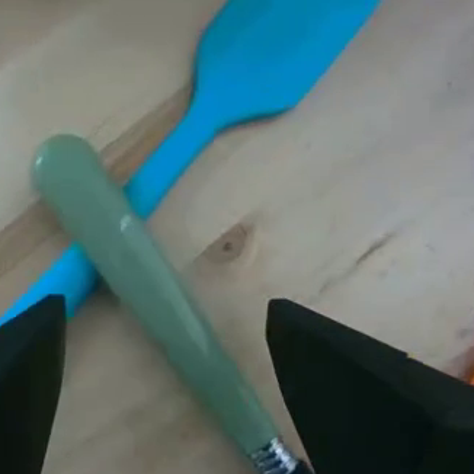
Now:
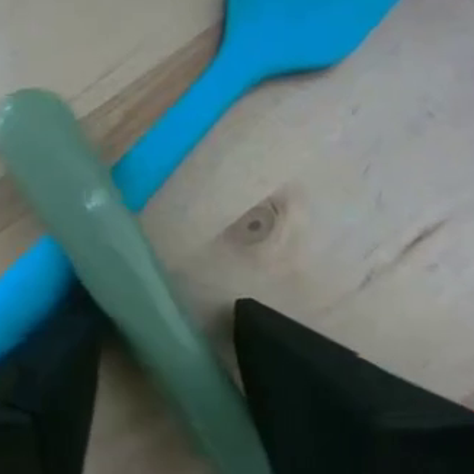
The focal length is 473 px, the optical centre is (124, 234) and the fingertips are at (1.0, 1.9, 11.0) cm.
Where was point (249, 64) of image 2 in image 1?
[215, 114]
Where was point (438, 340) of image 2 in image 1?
[391, 336]
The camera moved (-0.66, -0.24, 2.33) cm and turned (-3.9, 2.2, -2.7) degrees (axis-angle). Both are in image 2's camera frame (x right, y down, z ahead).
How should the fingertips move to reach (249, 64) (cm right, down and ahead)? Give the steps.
Same point in image 1: (215, 114)
Lens distortion: small
With the camera's turn undone = (215, 114) rotated by (3.9, -2.2, 2.7) degrees = (204, 84)
Disparity in x = 204 − 249 = -45 px
Pixels from centre = 204 − 124 = 80 px
Depth = (focal length × move right − pixels from centre × move ahead) ÷ disparity = (473 × (-0.66) − 80 × 2.33) ÷ (-45) = (-312.18 − 186.4) ÷ (-45) = -498.58 ÷ (-45) = 11.1 cm
Right of the camera = (x − centre x) × depth ÷ focal length = (249 − 124) × 11.1 ÷ 473 = 2.9 cm
Down from the camera = (y − centre y) × depth ÷ focal length = (64 − 234) × 11.1 ÷ 473 = -4.0 cm
From the fingertips = (right, down, depth) − fingertips = (2.9, -4.0, 11.1) − (1.0, 1.9, 11.0) = (1.9, -5.9, 0.1) cm
Between the fingers? no
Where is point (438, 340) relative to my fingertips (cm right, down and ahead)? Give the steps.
Same point in image 1: (391, 336)
Lens distortion: small
With the camera's turn undone = (391, 336) rotated by (3.9, -2.2, 2.7) degrees = (360, 313)
Disparity in x = 360 − 438 = -78 px
Pixels from centre = 360 − 124 = 236 px
Depth = (focal length × move right − pixels from centre × move ahead) ÷ disparity = (473 × (-0.66) − 236 × 2.33) ÷ (-78) = (-312.18 − 549.88) ÷ (-78) = -862.06 ÷ (-78) = 11.1 cm
Right of the camera = (x − centre x) × depth ÷ focal length = (438 − 124) × 11.1 ÷ 473 = 7.4 cm
Down from the camera = (y − centre y) × depth ÷ focal length = (340 − 234) × 11.1 ÷ 473 = 2.5 cm
From the fingertips = (right, down, depth) − fingertips = (7.4, 2.5, 11.1) − (1.0, 1.9, 11.0) = (6.4, 0.6, 0.1) cm
Between the fingers? no
